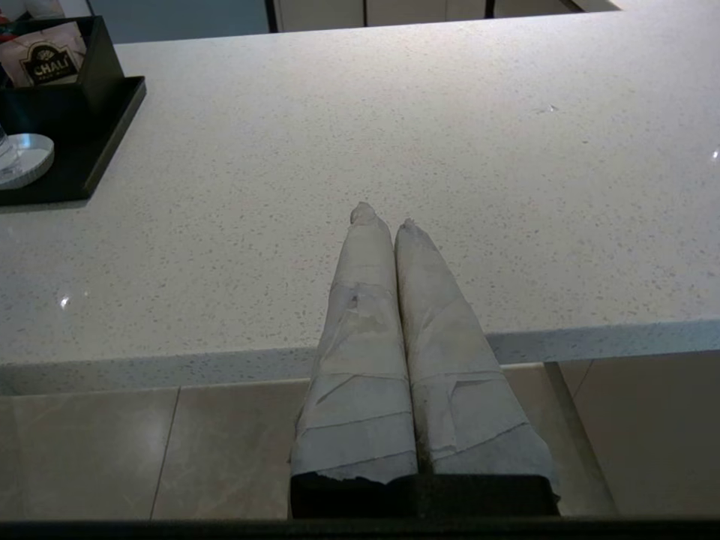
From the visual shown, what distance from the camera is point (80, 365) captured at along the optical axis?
0.34 meters

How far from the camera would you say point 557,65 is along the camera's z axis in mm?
625

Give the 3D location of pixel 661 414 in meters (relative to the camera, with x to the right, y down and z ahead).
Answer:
(0.533, 0.255, 0.852)

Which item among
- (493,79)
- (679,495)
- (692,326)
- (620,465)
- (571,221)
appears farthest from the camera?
(620,465)

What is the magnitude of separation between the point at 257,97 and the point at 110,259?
11.65 inches

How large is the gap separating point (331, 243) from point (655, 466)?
0.83 m

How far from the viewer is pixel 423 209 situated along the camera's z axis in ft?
1.44

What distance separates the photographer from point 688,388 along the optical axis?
2.533ft

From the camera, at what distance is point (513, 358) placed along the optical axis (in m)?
0.36

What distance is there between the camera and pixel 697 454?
76.7 cm

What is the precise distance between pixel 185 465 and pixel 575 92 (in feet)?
3.58

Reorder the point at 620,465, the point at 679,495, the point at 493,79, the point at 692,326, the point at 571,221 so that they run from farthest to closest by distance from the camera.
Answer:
the point at 620,465, the point at 679,495, the point at 493,79, the point at 571,221, the point at 692,326

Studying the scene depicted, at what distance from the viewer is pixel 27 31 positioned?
516 millimetres

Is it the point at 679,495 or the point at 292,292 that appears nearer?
the point at 292,292

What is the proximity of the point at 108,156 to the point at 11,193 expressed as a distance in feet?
0.32

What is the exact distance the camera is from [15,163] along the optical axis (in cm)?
47.7

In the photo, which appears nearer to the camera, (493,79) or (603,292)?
(603,292)

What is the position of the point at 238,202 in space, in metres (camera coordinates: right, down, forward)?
(-0.116, -0.064, 0.456)

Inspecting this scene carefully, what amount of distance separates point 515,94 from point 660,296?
31.7 cm

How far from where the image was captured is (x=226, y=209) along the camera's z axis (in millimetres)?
450

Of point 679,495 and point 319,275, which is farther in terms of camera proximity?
point 679,495

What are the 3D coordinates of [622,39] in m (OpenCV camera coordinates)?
(0.366, -0.323, 0.675)

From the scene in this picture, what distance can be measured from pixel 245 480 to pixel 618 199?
3.246ft
